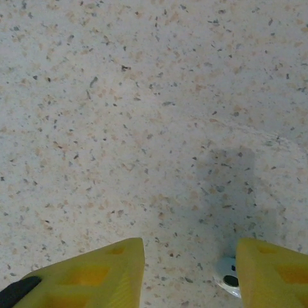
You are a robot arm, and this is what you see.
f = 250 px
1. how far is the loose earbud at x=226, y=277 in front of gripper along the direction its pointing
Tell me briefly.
1.1 centimetres along the approach axis.
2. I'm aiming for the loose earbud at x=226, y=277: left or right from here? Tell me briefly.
right
